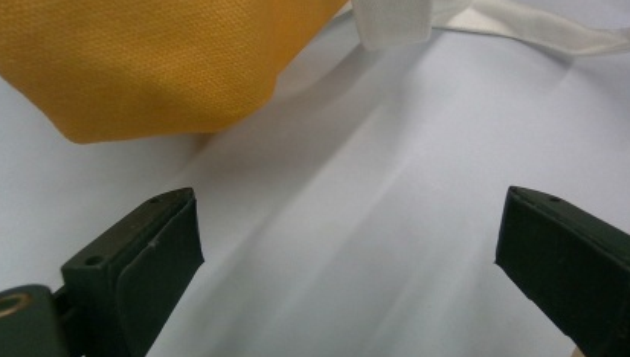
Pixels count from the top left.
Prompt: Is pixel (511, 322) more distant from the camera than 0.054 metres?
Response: yep

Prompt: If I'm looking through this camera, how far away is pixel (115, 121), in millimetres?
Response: 84

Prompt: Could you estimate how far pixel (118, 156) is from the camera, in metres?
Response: 0.140

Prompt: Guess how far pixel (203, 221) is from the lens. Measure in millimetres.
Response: 131

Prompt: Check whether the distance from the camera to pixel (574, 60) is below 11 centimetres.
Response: nope

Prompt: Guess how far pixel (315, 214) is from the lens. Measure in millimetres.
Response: 135

